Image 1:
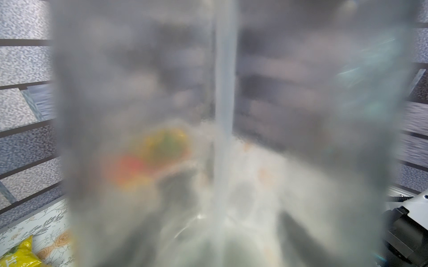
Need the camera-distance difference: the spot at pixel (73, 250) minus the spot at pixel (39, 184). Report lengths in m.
-0.113
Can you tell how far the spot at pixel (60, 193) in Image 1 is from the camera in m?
0.469
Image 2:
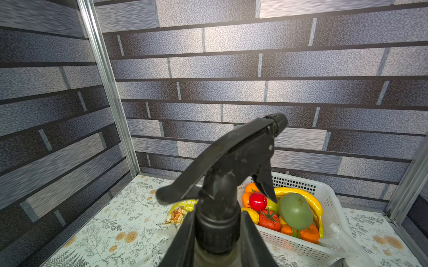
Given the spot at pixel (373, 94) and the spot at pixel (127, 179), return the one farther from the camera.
spot at pixel (127, 179)
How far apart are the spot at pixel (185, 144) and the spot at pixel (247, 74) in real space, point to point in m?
0.408
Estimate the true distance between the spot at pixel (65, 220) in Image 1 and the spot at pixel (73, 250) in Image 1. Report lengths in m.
0.123
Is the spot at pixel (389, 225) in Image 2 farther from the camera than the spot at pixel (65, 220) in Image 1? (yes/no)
Yes.
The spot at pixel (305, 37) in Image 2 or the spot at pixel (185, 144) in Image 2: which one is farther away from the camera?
spot at pixel (185, 144) in Image 2
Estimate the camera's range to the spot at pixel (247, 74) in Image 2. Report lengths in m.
0.558
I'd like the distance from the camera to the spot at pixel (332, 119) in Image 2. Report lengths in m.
0.544
